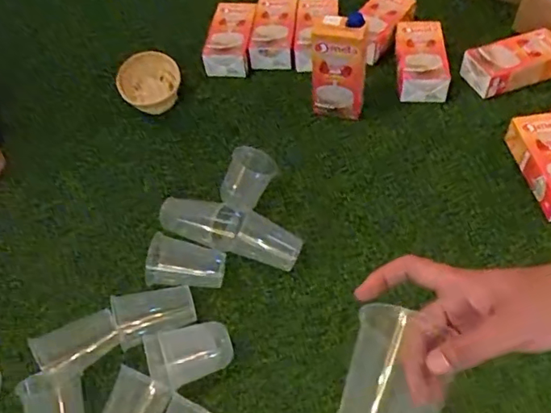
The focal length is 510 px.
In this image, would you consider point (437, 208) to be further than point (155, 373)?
Yes

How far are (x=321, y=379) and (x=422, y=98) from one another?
0.600 m

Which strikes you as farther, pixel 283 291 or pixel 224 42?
pixel 224 42

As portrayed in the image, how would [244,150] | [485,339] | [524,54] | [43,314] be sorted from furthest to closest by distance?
[524,54]
[244,150]
[43,314]
[485,339]

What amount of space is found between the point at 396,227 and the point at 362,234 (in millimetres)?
60

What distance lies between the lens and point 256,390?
72.5 cm

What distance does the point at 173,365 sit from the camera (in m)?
0.709

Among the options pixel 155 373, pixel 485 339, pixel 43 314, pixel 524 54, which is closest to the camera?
pixel 485 339

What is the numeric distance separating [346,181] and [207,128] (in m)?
0.317

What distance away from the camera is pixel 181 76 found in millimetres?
1094

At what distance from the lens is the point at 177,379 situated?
70.5 cm

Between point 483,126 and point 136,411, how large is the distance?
2.687ft

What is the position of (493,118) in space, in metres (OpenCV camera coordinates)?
(0.447, -0.181, 1.048)

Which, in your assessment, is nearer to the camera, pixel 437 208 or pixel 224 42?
pixel 437 208

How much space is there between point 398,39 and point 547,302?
824 mm

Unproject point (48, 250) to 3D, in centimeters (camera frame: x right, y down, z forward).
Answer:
(-38.5, 7.5, 86.9)

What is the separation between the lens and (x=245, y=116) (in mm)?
1074

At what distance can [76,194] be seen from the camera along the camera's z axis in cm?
102.7

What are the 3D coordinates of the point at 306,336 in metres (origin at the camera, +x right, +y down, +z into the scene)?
(0.048, 0.198, 0.778)

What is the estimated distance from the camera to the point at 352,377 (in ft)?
1.321

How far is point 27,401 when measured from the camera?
0.695 metres

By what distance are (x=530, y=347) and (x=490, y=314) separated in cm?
3.0

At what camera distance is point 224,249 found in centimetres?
83.8
